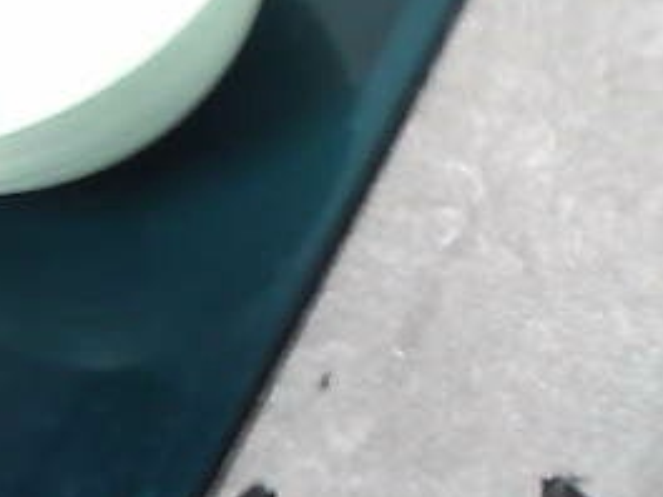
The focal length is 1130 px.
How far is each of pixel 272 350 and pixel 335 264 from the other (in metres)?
0.026

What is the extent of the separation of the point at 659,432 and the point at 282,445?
80 mm

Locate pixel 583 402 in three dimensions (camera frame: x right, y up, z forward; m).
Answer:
(0.053, -0.033, 0.238)

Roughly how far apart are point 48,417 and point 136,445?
0.073 ft

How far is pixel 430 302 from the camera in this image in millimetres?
254

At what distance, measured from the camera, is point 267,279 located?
26.0 centimetres

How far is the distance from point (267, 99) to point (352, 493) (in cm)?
10.1

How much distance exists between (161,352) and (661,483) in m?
0.112

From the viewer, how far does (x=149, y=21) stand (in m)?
0.290

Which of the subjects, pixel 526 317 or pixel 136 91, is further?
pixel 526 317

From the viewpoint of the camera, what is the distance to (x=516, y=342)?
0.808ft

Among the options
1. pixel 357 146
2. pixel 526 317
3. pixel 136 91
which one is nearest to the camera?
pixel 136 91

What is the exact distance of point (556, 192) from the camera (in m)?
0.260

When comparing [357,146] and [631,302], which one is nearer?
[631,302]

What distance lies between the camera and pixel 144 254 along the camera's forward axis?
269 millimetres

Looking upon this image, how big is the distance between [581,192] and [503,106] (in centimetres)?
3.0

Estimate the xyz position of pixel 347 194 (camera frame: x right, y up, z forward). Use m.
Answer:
(0.004, 0.013, 0.265)

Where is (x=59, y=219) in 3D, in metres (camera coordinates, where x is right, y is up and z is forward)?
(-0.065, 0.007, 0.279)

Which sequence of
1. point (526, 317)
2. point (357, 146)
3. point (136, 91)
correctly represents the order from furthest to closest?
point (357, 146)
point (526, 317)
point (136, 91)

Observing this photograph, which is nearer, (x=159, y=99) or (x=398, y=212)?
(x=159, y=99)

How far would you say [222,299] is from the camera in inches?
10.23

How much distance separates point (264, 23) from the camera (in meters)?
0.293

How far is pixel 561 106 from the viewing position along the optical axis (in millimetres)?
270
